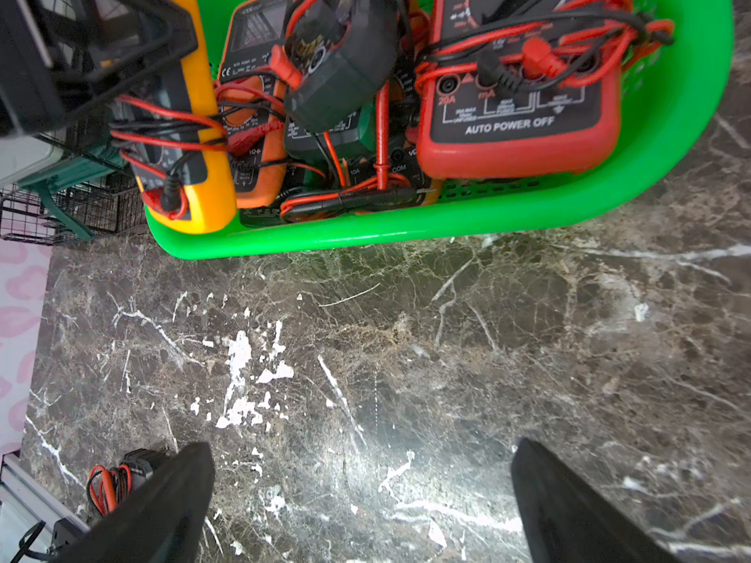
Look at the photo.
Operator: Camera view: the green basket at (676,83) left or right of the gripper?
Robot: That's right.
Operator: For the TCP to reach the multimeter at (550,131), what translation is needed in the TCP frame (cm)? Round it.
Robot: Travel 8 centimeters right, 8 centimeters up and 9 centimeters forward.
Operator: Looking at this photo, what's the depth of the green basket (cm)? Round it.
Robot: Roughly 13 centimeters.
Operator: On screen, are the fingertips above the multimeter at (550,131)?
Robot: No.
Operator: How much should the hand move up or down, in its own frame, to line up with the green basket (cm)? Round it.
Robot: It's 10 centimeters up.
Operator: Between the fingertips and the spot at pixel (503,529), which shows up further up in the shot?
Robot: The fingertips are further up in the shot.
